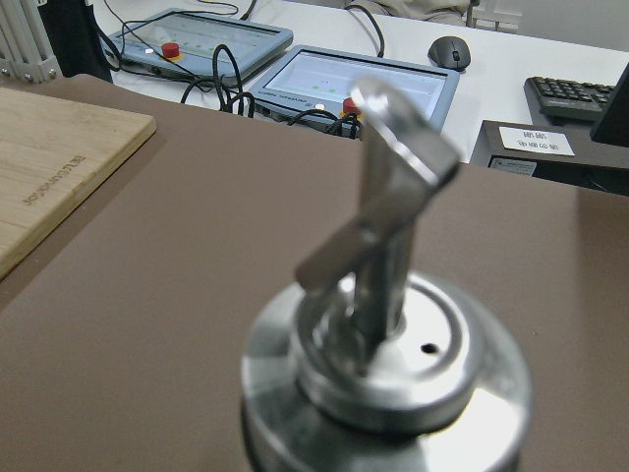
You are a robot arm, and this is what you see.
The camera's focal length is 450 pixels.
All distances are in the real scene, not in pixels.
est. distance the point at (x=254, y=183) to the point at (x=401, y=141) - 30.1cm
viewer distance to the point at (x=264, y=94) - 68.2cm
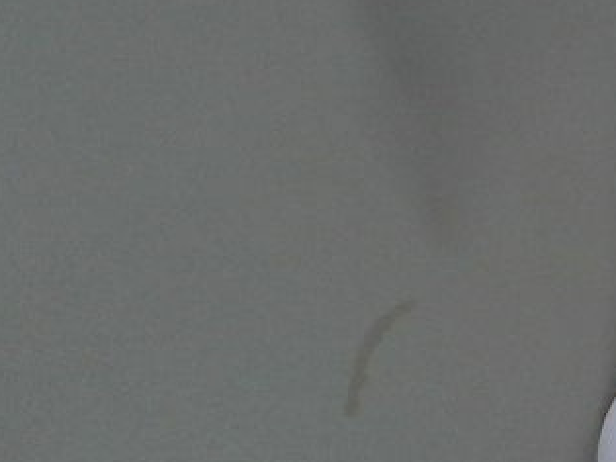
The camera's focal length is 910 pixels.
est. distance the point at (x=257, y=249) to the point at (x=175, y=77) - 4.5cm
viewer distance to the point at (x=30, y=22) - 21.8cm
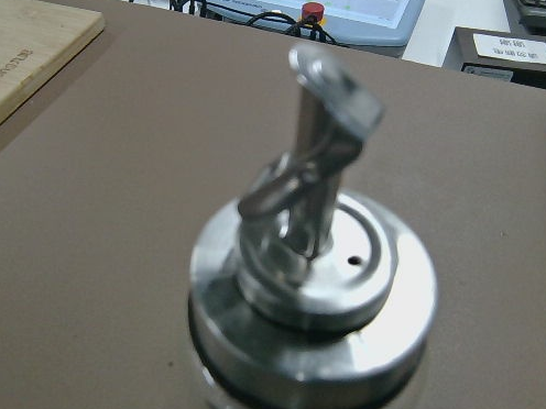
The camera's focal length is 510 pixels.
est. distance the point at (x=402, y=238) to the point at (x=109, y=239) - 19.1cm
viewer distance to the point at (x=403, y=385) - 17.5cm
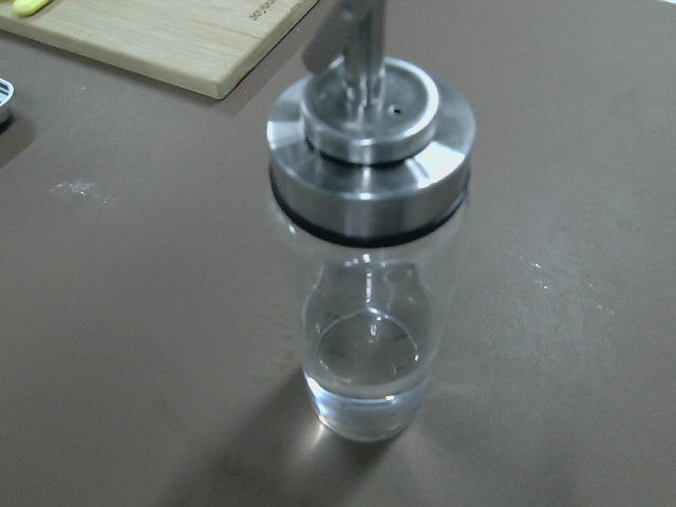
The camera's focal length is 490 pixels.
est. distance the point at (x=235, y=169) to the point at (x=464, y=29) - 24.2cm
viewer distance to the point at (x=254, y=365) - 25.7cm
